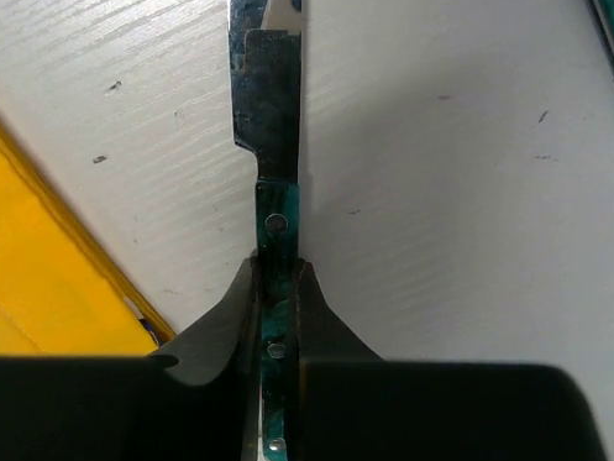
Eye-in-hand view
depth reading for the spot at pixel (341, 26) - 12 cm
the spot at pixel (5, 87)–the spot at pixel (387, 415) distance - 14 cm
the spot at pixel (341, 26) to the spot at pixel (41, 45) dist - 8 cm
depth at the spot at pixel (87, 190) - 14 cm
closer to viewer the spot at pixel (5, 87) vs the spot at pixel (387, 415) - The spot at pixel (387, 415)
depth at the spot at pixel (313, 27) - 12 cm
